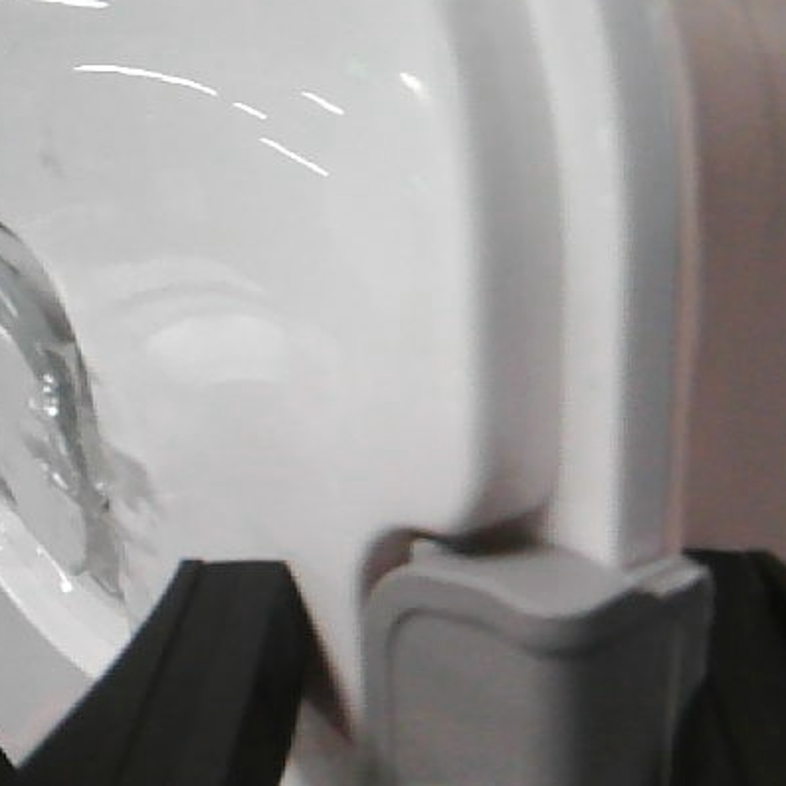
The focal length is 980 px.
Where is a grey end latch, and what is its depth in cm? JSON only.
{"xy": [535, 674], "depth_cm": 8.6}
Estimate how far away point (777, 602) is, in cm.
9.8
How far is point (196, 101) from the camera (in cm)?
10.9
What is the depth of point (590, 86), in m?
0.088
